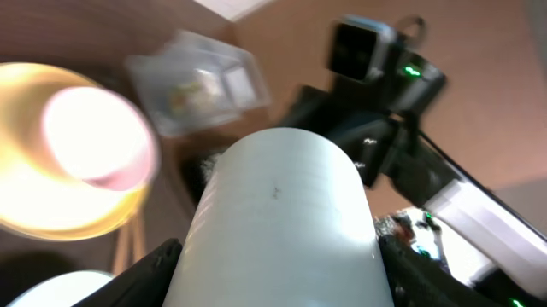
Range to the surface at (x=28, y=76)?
26.9 centimeters
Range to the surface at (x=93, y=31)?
38.6 centimeters
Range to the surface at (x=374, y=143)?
22.6 centimeters
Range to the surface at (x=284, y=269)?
6.6 centimeters
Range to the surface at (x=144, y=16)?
50.9 centimeters
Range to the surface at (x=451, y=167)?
29.9 centimeters
